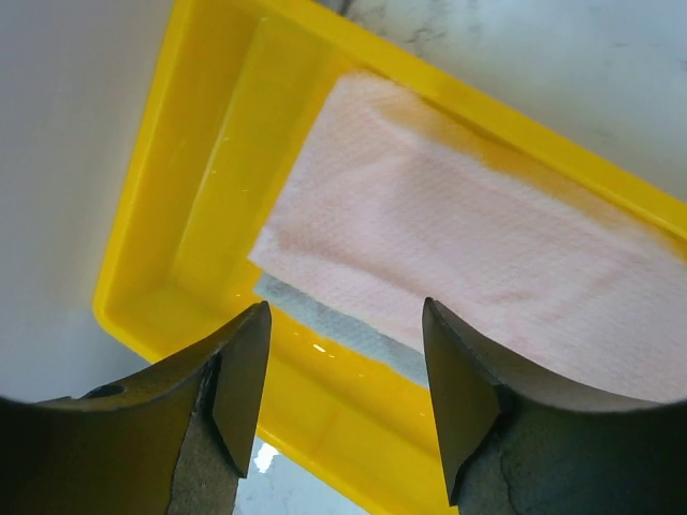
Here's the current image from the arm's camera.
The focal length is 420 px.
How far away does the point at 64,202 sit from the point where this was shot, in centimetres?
23.0 cm
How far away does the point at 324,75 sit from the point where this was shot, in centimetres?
25.9 cm
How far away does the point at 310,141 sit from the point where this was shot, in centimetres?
23.6 cm
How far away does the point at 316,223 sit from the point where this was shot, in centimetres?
24.3 cm
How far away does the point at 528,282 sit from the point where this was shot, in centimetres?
23.8 cm
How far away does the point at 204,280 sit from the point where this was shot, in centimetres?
33.1 cm
